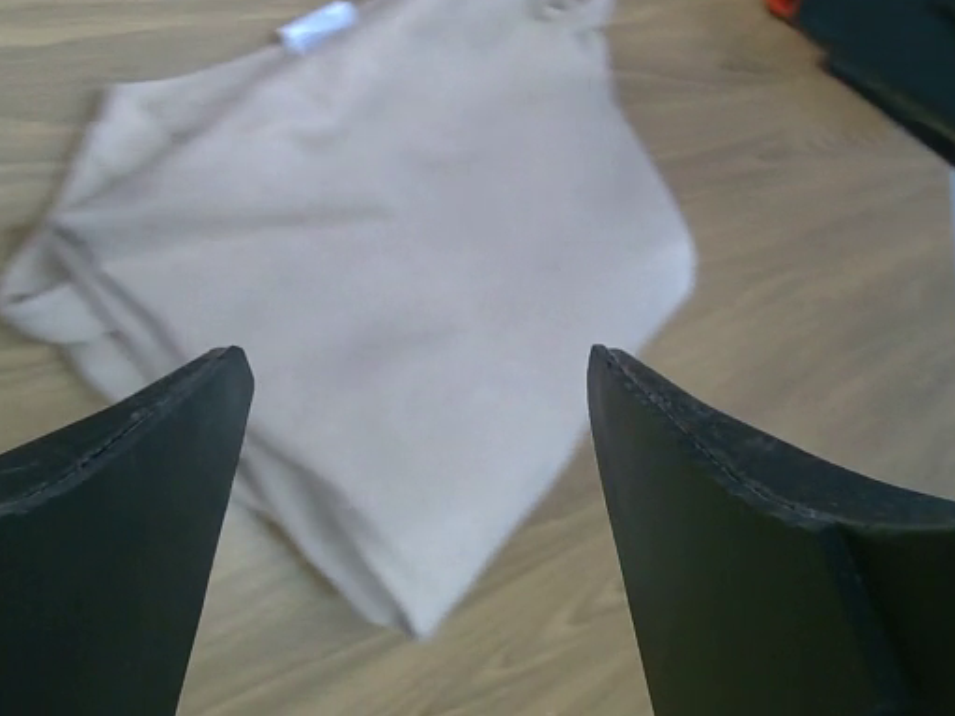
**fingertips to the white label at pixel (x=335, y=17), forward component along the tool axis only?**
~17.4 centimetres

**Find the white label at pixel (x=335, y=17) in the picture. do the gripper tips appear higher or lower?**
Lower

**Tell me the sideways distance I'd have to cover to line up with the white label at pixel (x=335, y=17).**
Left by 3.6 centimetres

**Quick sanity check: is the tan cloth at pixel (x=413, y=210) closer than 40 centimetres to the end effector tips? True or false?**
True

